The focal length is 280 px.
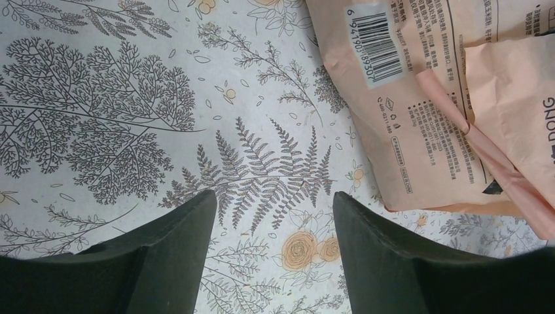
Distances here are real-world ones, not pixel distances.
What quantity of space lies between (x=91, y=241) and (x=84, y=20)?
14.2 cm

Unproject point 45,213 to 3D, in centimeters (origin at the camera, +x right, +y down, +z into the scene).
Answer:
(-14.7, 3.4, 17.5)

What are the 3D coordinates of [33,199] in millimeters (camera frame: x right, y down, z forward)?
(-151, 24, 171)

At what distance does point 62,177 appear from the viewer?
0.578 ft

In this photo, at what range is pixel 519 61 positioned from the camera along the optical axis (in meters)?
0.188

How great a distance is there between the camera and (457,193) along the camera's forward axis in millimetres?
247

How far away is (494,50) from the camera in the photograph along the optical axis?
0.191 metres

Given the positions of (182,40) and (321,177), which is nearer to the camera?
(182,40)

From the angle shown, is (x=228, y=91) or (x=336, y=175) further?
(x=336, y=175)

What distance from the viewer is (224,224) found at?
23.2cm

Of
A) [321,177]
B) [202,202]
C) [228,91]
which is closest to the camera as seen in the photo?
[202,202]

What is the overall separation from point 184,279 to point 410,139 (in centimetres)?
20.6

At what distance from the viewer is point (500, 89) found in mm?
202

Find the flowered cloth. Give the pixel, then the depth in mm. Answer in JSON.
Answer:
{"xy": [131, 97], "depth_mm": 187}

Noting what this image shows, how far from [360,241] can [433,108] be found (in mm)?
178

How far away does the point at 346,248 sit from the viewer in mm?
121

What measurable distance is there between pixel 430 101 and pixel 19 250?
30.4 centimetres

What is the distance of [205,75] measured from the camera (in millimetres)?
208
